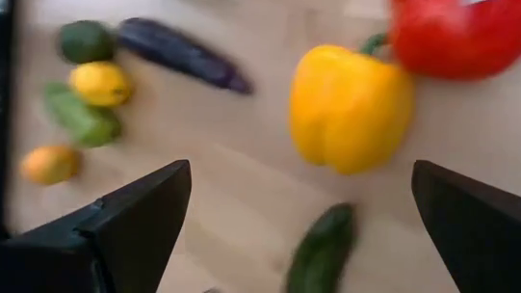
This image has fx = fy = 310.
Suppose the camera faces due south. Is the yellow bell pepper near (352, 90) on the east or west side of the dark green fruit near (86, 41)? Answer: west
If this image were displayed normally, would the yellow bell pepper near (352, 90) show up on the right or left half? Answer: right
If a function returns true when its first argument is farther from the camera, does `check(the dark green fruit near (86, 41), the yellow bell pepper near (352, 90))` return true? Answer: yes
